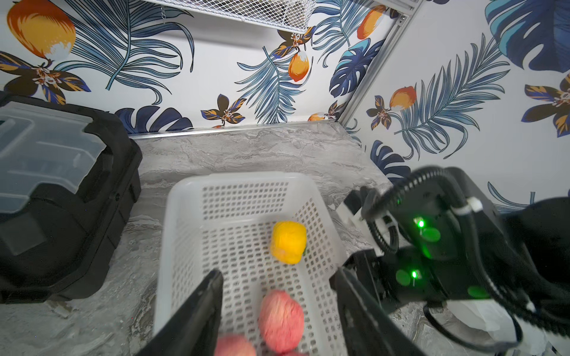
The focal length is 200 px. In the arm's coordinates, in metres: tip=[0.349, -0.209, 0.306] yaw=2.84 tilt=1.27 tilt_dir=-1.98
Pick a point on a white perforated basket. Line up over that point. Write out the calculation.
White perforated basket: at (224, 209)
Spot straight below the gripper: (222, 344)
Error right in the picture ~ -0.033 m
Error up in the picture ~ 0.186 m
Picture right, in the arm's axes = (cos(yaw), sin(yaw)) = (cos(2.84), sin(2.84)) = (-0.955, 0.297)
Picture up, in the arm's axes = (-sin(yaw), cos(yaw)) = (-0.297, -0.955)
Move = error right * picture right + error up * picture up = -0.033 * (-0.955, 0.297) + 0.186 * (-0.297, -0.955) = (-0.024, -0.187) m
New position = tip + move = (0.349, -0.209) + (-0.024, -0.187) = (0.325, -0.396) m
Length of the move = sqrt((-0.024)**2 + (-0.187)**2) = 0.189 m
Lined up before moving (within 0.02 m)? 0.189 >= 0.02, so no
